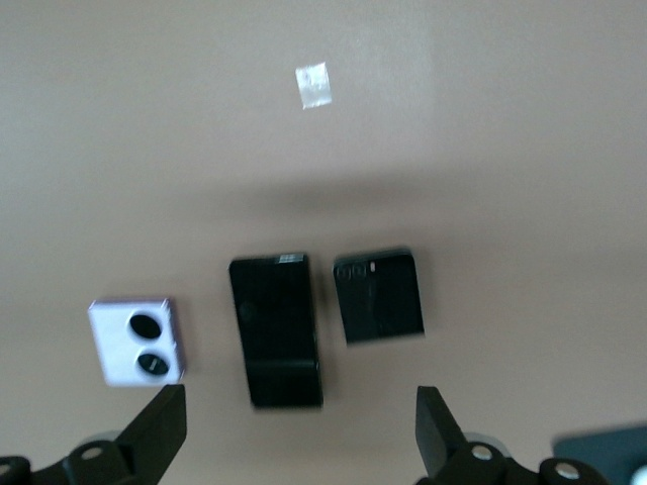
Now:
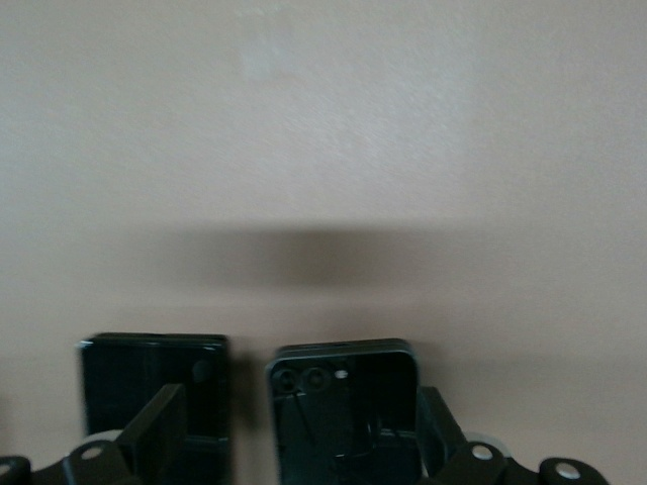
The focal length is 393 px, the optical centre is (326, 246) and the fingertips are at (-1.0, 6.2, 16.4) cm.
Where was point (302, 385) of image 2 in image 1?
[352, 276]
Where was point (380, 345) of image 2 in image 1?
[392, 251]
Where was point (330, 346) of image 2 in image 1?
[363, 254]
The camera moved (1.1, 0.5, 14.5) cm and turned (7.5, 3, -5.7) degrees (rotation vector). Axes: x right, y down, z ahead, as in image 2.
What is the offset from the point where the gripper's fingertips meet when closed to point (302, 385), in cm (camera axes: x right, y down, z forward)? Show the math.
In image 1: (352, 276)
Lens distortion: small
Corrected for the turn = (352, 276) rotated by (-7.5, -3, 5.7) degrees = (326, 330)
Shift in y = 330 − 385 = -55 px
Pixels from centre = 330 − 246 = 84 px
Depth = (focal length × move down − pixels from centre × move ahead) / shift = (393 × 0.5 − 84 × 14.5) / (-55) = (196.5 − 1218) / (-55) = -1021.5 / (-55) = 18.6 cm
Right of the camera = (x − centre x) × depth / focal length = (302 − 326) × 18.6 / 393 = -1.1 cm
Down from the camera = (y − centre y) × depth / focal length = (385 − 246) × 18.6 / 393 = 6.6 cm
Offset = (right, down, depth) − fingertips = (-1.1, 6.6, 18.6) − (-1.0, 6.2, 16.4) = (-0.1, 0.4, 2.2) cm
Is that point where the fingertips would close? no
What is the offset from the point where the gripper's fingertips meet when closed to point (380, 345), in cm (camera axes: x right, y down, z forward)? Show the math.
In image 1: (392, 251)
Lens distortion: small
Corrected for the turn = (392, 251) rotated by (-7.5, -3, 5.7) degrees = (368, 308)
Shift in y = 308 − 345 = -37 px
Pixels from centre = 308 − 246 = 62 px
Depth = (focal length × move down − pixels from centre × move ahead) / shift = (393 × 0.5 − 62 × 14.5) / (-37) = (196.5 − 899) / (-37) = -702.5 / (-37) = 19.0 cm
Right of the camera = (x − centre x) × depth / focal length = (380 − 326) × 19.0 / 393 = 2.6 cm
Down from the camera = (y − centre y) × depth / focal length = (345 − 246) × 19.0 / 393 = 4.8 cm
Offset = (right, down, depth) − fingertips = (2.6, 4.8, 19.0) − (-1.0, 6.2, 16.4) = (3.6, -1.4, 2.6) cm
Is that point where the fingertips would close? no
